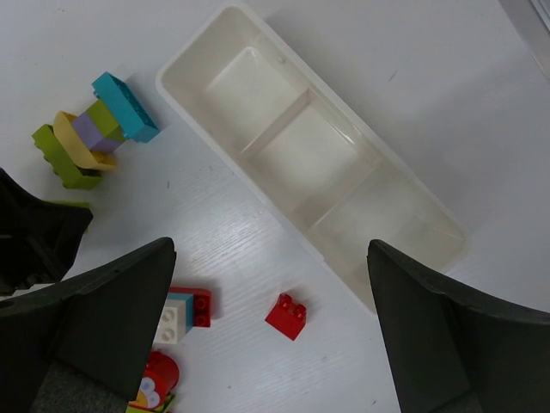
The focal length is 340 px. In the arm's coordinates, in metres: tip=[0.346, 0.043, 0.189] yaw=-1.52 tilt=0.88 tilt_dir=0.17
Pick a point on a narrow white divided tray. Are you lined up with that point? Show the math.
Narrow white divided tray: at (327, 176)
Where the gripper would land if it went straight down: (296, 229)
Offset right in the image ≈ 0.022 m
Offset up in the image ≈ 0.044 m
Image right, in the arm's axes = (cos(yaw), sin(yaw)) = (cos(-1.52), sin(-1.52)) = (0.051, -0.999)
Image up, in the arm's axes = (-sin(yaw), cos(yaw)) = (0.999, 0.051)
Move = offset right × image right + offset up × image up = 0.022 × (0.051, -0.999) + 0.044 × (0.999, 0.051) = (0.045, -0.020) m
Target = tip + move = (0.346, 0.043) + (0.045, -0.020) = (0.391, 0.023) m
Length of the move = √(0.045² + (-0.020)²) = 0.049 m
Lined up (within 0.02 m)? 0.049 ≥ 0.02, so no
